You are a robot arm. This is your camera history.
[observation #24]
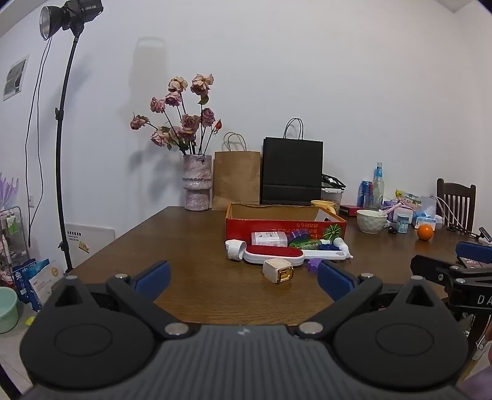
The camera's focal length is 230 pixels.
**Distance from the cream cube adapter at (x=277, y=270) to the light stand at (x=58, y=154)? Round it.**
roughly 0.96m

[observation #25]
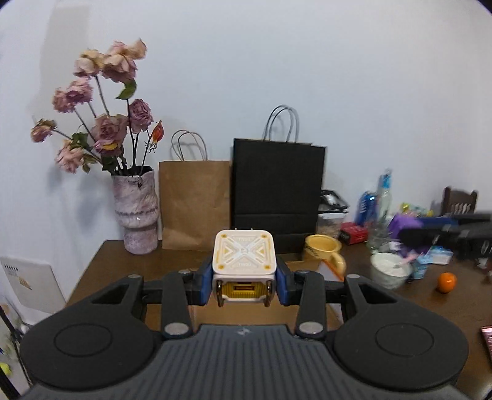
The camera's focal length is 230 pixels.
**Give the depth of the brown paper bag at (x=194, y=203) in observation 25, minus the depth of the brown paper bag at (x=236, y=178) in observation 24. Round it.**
-0.35m

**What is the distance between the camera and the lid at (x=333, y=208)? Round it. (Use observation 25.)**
roughly 0.68m

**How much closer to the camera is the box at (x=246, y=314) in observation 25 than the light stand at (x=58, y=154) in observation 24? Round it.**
0.26m

